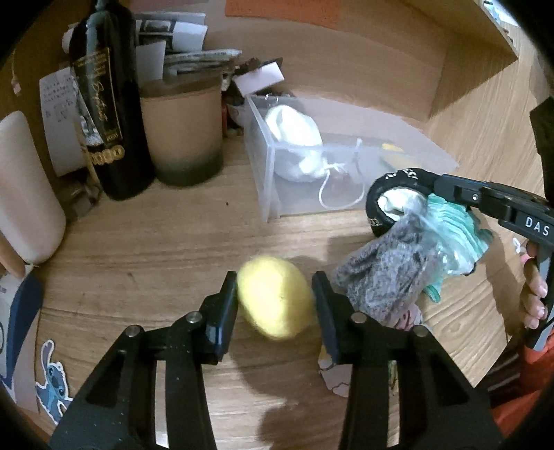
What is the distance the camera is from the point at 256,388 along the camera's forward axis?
97 millimetres

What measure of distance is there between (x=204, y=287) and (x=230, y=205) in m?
0.09

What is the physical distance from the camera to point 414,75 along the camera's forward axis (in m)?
0.33

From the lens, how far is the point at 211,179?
228mm

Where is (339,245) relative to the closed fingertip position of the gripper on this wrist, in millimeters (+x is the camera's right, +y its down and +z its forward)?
(56, -16, 50)

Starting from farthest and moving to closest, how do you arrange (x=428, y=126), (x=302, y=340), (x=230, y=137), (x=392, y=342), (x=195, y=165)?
(x=428, y=126) > (x=230, y=137) > (x=195, y=165) > (x=302, y=340) > (x=392, y=342)

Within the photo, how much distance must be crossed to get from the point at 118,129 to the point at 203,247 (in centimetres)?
13.9

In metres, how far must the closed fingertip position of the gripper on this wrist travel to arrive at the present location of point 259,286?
0.04

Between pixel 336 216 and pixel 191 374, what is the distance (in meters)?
0.19

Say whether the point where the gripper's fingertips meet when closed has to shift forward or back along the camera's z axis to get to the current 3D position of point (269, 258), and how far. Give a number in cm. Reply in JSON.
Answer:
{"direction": "back", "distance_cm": 2.0}

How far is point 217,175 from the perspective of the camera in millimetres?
235

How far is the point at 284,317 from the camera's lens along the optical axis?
0.297 ft

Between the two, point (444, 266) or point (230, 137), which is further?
point (230, 137)

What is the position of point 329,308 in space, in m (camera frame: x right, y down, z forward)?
(0.023, 0.037, 0.085)

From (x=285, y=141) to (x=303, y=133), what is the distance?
0.02m

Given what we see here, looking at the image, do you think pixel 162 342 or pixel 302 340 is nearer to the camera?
pixel 162 342

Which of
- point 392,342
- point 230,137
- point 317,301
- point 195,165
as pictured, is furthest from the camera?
point 230,137

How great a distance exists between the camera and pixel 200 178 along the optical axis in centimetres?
21.7

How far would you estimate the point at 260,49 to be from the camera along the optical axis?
278mm

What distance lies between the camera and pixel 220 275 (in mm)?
150

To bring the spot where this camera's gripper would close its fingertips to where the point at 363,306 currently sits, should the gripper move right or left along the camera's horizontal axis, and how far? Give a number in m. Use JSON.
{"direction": "right", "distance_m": 0.051}

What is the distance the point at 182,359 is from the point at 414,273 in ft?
0.41

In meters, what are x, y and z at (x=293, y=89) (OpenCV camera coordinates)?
(0.033, -0.254, 0.346)

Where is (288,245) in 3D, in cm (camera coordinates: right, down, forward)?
(1.0, 1.8, 17.5)

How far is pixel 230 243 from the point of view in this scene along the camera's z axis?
6.72 inches

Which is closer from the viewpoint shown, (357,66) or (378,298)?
(378,298)

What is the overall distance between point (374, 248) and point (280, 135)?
12.3 cm
